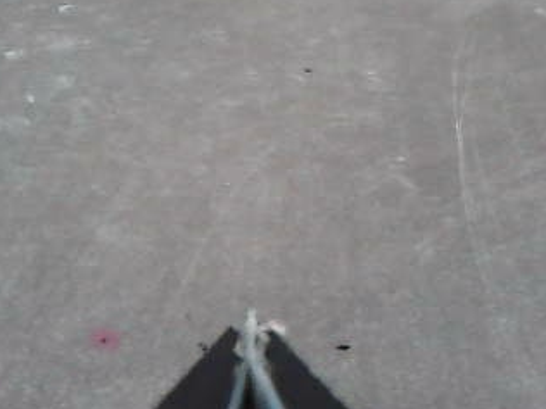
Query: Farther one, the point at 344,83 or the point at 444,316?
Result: point at 344,83
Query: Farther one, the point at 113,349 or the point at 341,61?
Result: point at 341,61
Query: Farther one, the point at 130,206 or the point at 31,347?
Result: point at 130,206
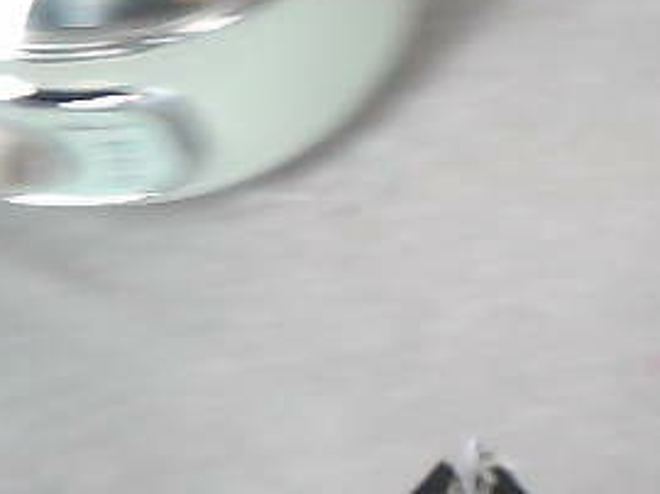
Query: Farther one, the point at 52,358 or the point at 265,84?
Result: point at 52,358
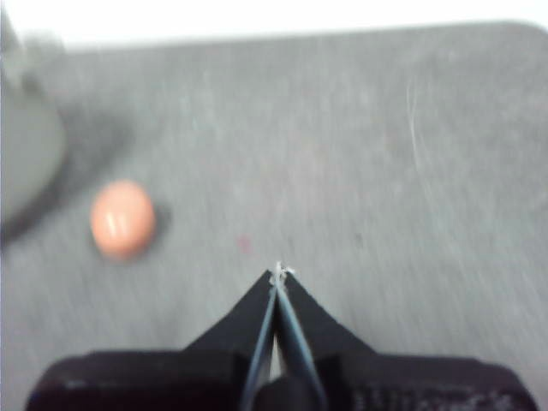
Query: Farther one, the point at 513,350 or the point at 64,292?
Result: point at 64,292
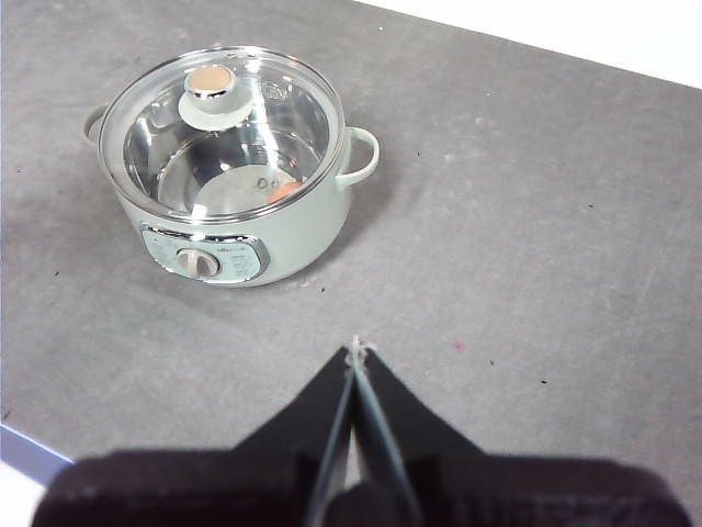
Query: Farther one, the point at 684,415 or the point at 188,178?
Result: point at 188,178
